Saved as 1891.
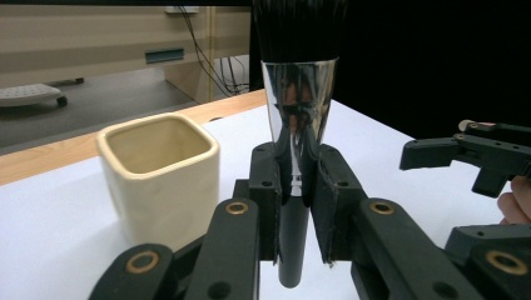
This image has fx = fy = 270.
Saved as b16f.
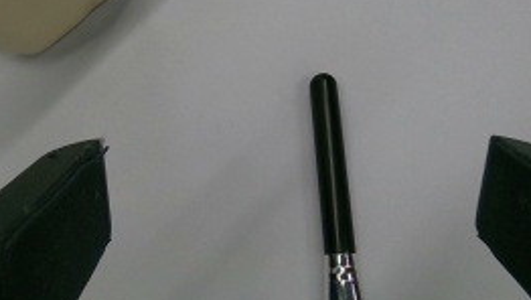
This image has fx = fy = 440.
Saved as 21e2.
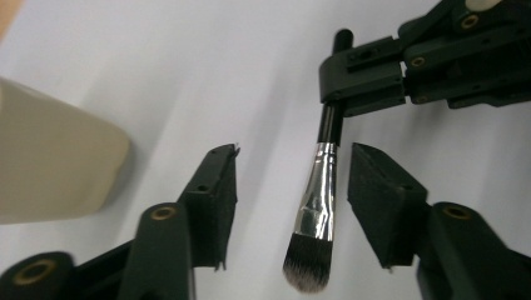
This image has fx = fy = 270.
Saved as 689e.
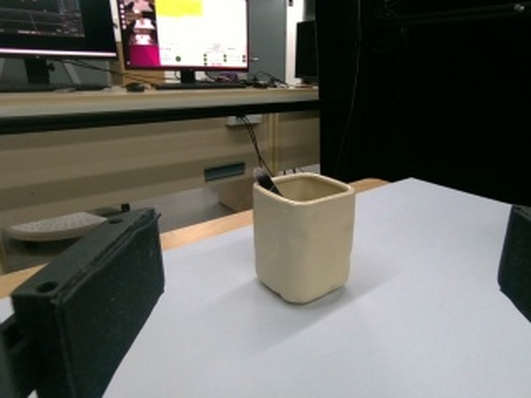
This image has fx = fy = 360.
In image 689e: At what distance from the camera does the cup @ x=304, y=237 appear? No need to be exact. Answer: 312 mm
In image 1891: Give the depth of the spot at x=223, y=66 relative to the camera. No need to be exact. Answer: 1887 mm
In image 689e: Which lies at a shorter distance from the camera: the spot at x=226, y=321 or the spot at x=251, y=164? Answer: The spot at x=226, y=321
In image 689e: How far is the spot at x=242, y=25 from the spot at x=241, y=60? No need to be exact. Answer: 168 mm
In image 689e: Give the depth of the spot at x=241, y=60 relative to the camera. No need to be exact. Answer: 1887 mm
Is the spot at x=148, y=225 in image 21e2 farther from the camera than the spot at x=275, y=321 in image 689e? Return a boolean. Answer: False
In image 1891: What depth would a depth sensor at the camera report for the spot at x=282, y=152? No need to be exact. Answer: 86 mm
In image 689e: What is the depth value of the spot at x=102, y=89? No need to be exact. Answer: 1544 mm
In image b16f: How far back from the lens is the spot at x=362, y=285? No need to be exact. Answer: 169 mm
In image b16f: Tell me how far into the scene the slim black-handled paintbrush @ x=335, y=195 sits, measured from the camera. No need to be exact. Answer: 170 mm
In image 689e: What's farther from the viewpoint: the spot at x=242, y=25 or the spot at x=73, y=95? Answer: The spot at x=242, y=25
